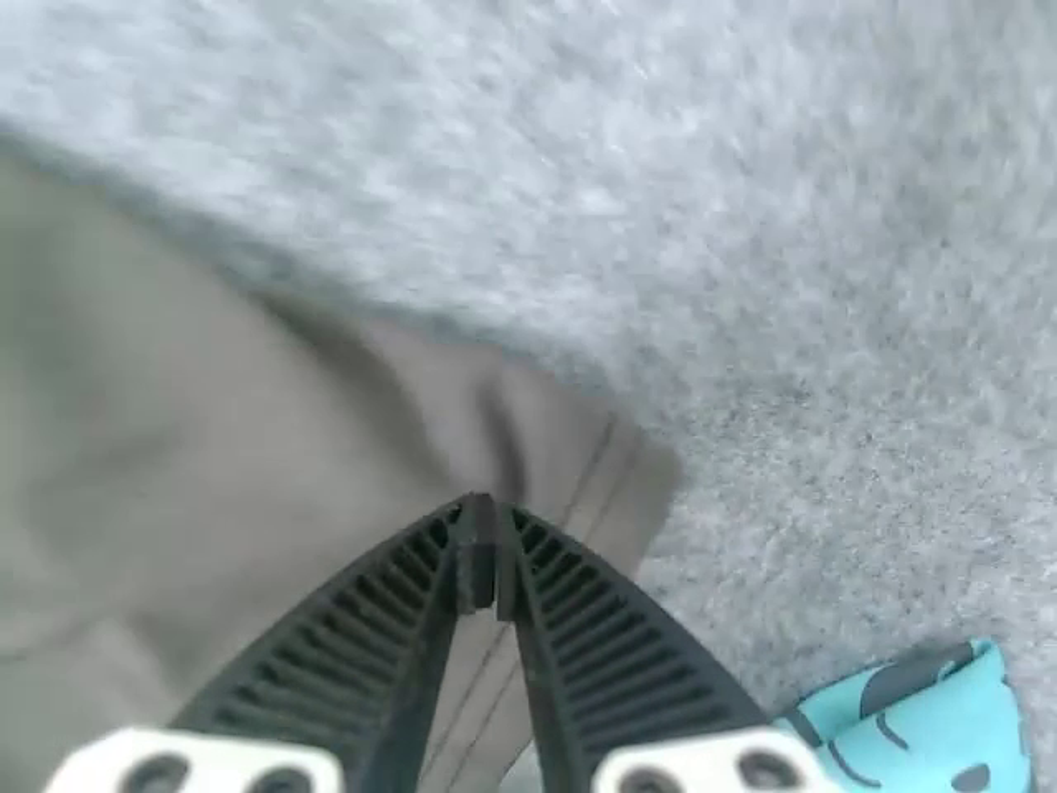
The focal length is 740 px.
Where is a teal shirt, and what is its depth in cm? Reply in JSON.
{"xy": [902, 727], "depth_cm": 18.2}
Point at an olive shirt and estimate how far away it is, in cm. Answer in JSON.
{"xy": [199, 432], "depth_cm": 16.2}
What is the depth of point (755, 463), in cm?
18.0
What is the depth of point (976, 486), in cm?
18.8
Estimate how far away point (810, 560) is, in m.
0.19
